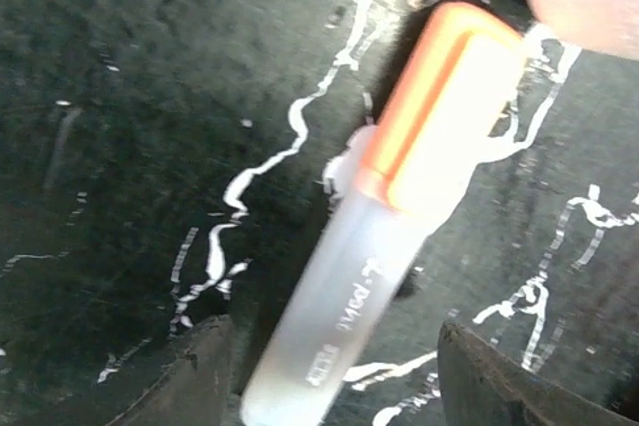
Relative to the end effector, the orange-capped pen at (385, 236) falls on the right.
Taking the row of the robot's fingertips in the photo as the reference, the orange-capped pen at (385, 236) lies above it.
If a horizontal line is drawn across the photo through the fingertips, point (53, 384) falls below it.
